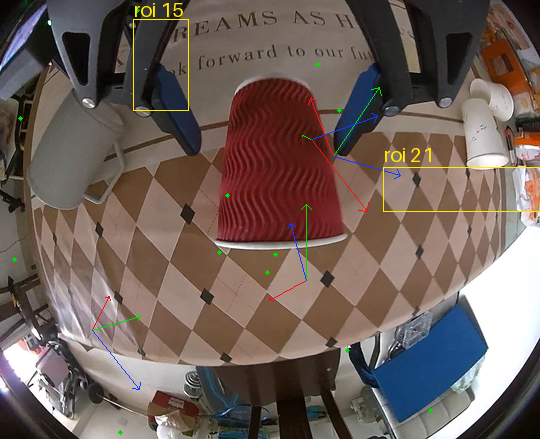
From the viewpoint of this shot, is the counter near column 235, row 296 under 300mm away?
yes

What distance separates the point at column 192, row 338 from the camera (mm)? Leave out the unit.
192

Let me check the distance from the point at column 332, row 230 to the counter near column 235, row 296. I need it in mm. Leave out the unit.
132

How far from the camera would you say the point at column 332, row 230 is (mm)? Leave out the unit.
102

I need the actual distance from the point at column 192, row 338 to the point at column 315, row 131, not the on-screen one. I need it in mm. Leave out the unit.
237

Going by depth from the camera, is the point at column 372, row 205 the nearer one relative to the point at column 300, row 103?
no

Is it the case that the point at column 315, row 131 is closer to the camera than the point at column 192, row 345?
yes

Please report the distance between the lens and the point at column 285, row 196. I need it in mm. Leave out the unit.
97

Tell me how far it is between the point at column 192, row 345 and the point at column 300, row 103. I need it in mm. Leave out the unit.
259

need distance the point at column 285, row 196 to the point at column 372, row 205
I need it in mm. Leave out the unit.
131

